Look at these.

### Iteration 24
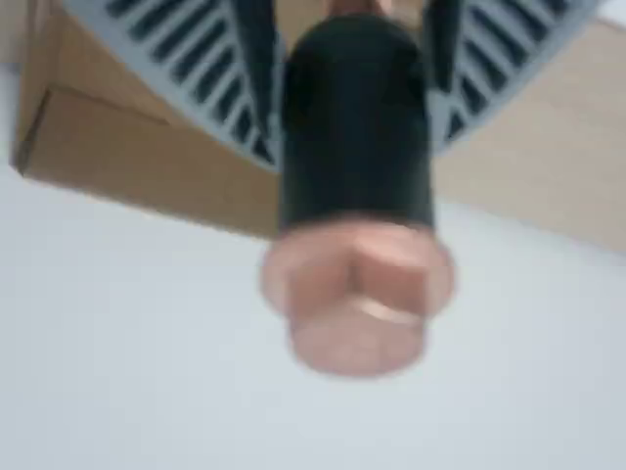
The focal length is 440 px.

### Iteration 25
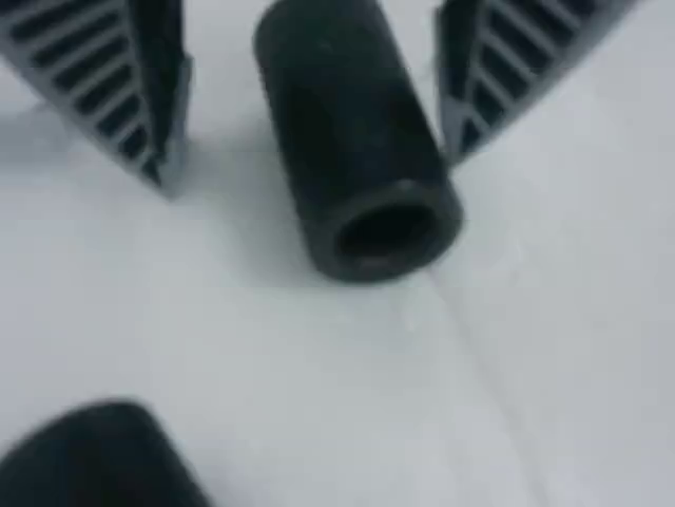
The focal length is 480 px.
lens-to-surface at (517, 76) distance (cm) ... 7.4
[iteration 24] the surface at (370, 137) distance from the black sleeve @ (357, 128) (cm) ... 0.4
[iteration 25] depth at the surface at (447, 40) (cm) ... 8.2
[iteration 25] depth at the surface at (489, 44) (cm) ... 7.2
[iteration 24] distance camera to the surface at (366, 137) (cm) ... 10.4
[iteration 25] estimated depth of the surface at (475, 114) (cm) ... 8.4
